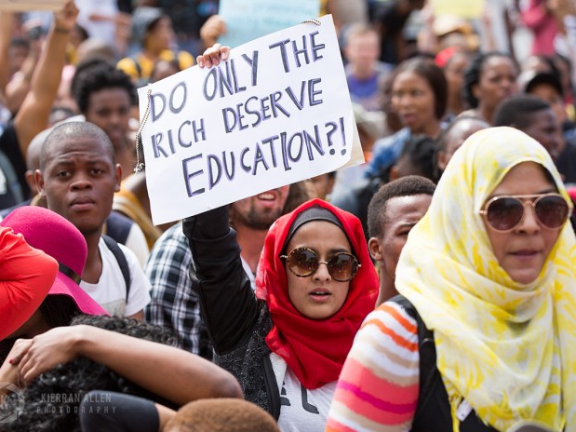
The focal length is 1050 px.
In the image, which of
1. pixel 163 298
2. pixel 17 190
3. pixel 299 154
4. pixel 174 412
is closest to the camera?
pixel 174 412

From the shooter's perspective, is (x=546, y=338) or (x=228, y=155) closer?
(x=546, y=338)

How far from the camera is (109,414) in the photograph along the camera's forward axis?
2.39 metres

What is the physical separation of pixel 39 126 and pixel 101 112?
2.46ft

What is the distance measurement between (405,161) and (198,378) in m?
3.53

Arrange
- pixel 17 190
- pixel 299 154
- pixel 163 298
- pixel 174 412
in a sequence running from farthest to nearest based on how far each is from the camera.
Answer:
pixel 17 190
pixel 163 298
pixel 299 154
pixel 174 412

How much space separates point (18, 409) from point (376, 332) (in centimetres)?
90

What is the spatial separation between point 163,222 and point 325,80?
2.45ft

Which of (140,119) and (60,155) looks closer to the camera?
(140,119)

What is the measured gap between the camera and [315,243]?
150 inches

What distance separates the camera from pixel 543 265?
2791 millimetres

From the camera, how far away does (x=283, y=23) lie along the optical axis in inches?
246

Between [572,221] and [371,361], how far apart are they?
2.63 metres

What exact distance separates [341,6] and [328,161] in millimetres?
9020

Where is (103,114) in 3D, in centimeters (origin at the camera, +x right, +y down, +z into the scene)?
(-119, -65, 680)

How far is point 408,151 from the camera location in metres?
5.98

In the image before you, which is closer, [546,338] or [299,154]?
[546,338]

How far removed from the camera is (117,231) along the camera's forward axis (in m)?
5.12

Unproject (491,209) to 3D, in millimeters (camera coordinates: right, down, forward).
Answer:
(537, -18, 2763)

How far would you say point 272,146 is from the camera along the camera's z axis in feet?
11.8

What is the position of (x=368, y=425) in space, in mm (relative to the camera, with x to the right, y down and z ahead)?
(202, 530, 2656)

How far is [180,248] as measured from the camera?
4435 millimetres

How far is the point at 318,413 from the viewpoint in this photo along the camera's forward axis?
346 cm
